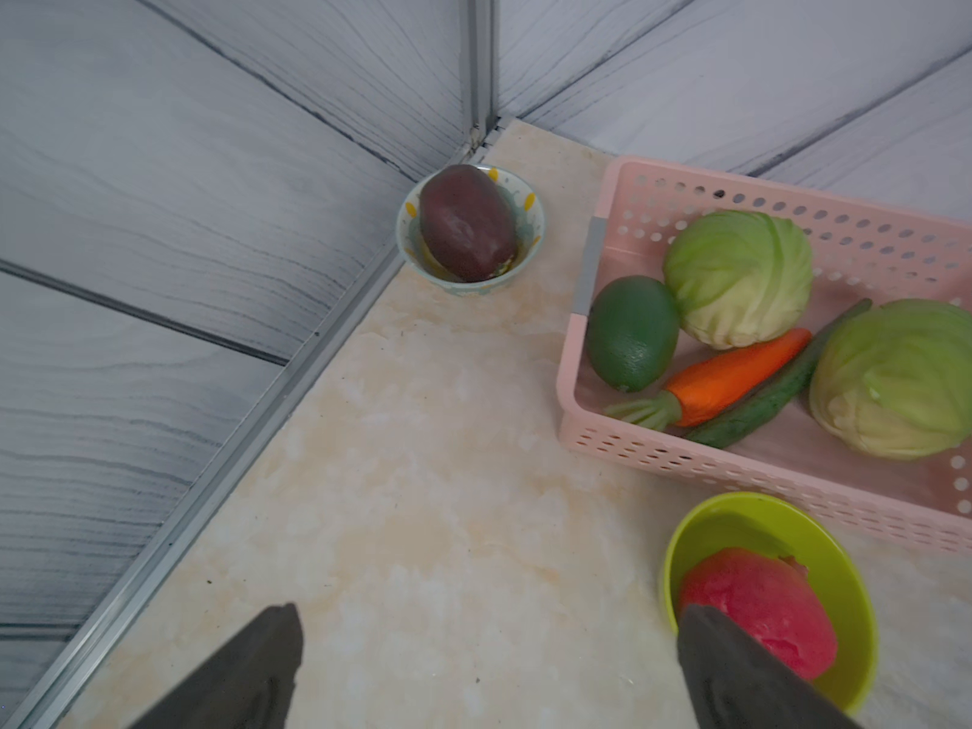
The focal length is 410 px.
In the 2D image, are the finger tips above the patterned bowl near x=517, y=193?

no

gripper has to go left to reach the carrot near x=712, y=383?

no

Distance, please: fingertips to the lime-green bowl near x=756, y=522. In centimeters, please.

roughly 23.2cm

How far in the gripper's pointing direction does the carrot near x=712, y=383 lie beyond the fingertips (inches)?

roughly 7.6in

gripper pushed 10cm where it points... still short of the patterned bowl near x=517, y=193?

yes

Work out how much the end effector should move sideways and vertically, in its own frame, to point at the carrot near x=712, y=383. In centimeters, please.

16.8cm right and 4.4cm down

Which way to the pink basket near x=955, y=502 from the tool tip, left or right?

right

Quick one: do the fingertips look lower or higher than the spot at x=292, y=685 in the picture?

higher

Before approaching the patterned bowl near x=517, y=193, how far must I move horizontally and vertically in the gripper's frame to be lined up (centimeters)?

3.7cm right and 6.5cm up

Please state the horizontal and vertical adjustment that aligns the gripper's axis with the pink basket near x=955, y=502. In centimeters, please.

31.7cm right and 10.0cm down

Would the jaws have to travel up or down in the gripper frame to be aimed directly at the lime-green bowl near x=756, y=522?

down

